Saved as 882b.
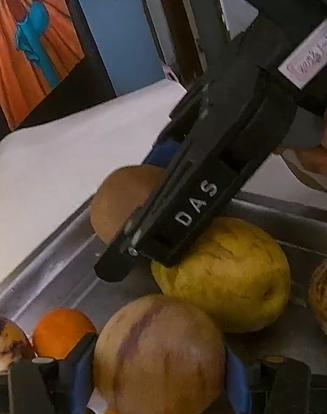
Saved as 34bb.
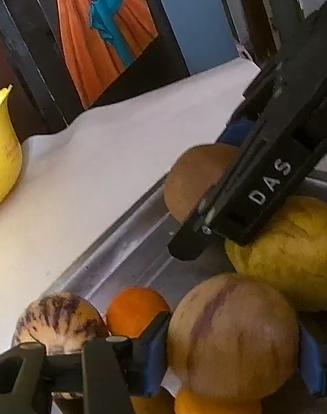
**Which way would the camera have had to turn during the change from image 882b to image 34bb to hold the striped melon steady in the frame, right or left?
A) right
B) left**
A)

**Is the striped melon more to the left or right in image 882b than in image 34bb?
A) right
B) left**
B)

